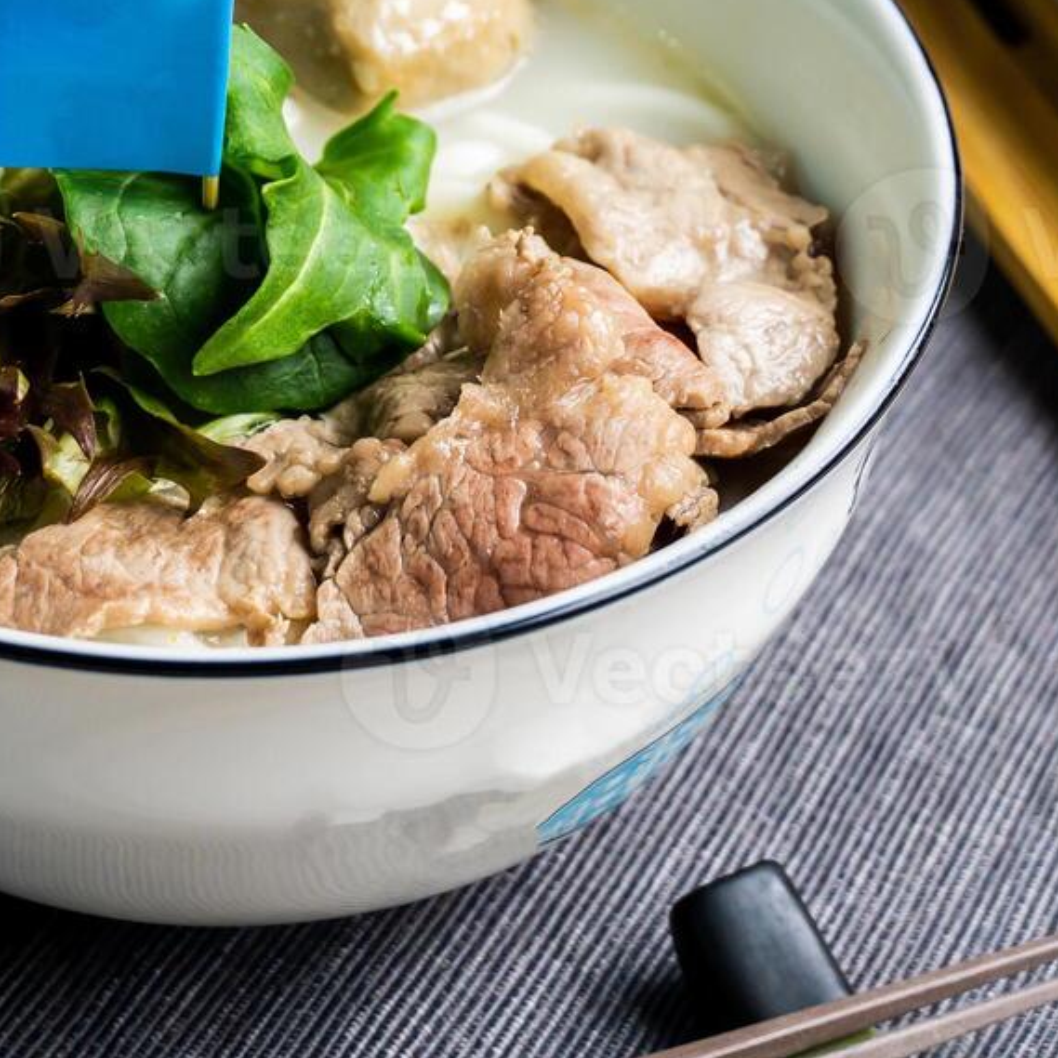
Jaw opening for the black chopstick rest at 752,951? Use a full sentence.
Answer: A gripper closing on the black chopstick rest at 752,951 needs an opening of about 1.9 centimeters.
